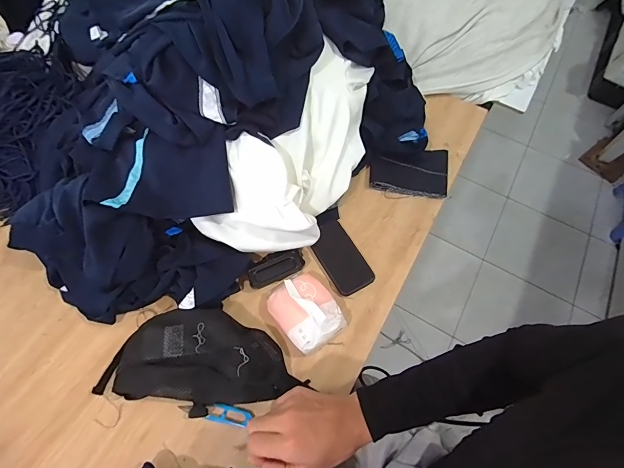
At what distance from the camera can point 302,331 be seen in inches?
23.25

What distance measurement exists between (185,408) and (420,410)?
14.37 inches

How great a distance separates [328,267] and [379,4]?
2.206 ft

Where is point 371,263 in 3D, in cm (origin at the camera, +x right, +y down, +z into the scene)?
(11.9, 5.9, 69.6)

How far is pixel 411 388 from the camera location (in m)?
0.448

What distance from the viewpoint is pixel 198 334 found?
1.800 feet

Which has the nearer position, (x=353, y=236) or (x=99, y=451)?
(x=99, y=451)

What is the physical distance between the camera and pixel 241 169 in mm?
597

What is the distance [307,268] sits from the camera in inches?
26.86

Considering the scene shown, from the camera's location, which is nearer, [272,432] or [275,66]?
[272,432]

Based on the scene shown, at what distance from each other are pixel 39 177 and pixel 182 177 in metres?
0.374

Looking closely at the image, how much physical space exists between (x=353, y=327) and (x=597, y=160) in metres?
2.044

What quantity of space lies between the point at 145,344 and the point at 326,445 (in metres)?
0.335

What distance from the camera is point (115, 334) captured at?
0.619 m

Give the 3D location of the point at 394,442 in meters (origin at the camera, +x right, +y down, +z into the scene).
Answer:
(0.131, 0.334, 0.560)

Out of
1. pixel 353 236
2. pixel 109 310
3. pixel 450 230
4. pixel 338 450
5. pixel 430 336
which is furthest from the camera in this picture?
pixel 450 230

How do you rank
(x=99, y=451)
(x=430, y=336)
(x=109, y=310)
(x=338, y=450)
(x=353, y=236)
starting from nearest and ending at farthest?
(x=338, y=450) → (x=99, y=451) → (x=109, y=310) → (x=353, y=236) → (x=430, y=336)

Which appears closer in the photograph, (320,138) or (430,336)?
(320,138)

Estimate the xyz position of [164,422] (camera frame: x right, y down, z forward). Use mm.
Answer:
(-232, 297, 552)

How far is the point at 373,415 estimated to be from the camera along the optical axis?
431 mm

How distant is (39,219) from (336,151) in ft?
1.789

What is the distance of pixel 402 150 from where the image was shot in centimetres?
79.3

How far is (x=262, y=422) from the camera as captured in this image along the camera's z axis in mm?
422
